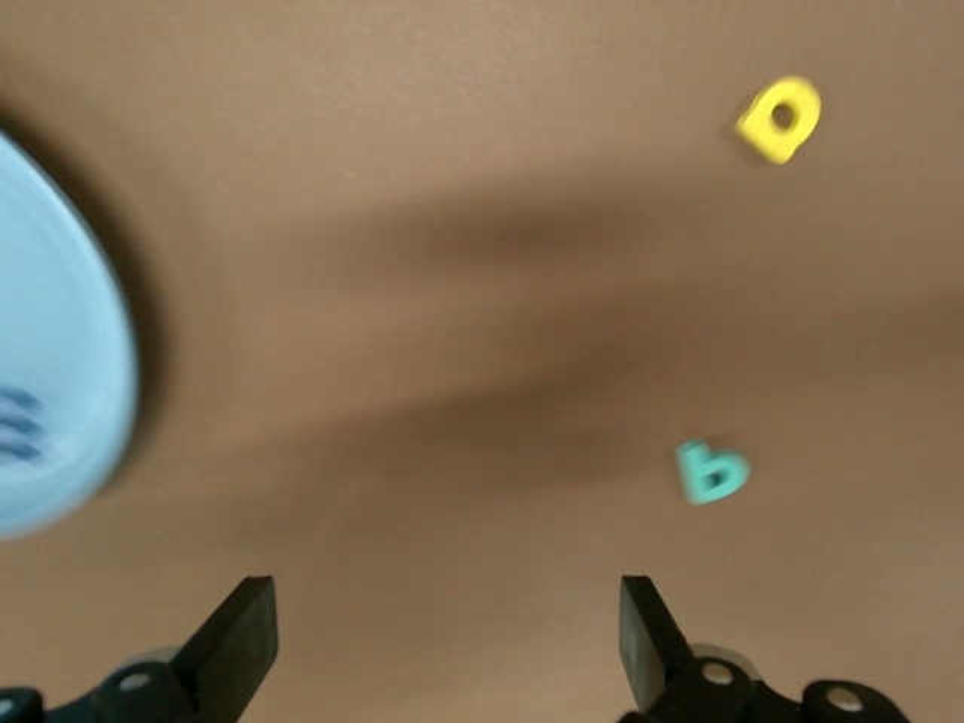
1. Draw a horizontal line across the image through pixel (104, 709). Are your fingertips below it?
no
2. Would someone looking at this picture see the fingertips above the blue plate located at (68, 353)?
no
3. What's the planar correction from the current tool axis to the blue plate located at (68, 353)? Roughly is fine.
17cm to the left, then 6cm up
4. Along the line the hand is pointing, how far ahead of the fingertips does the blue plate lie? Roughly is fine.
about 8cm
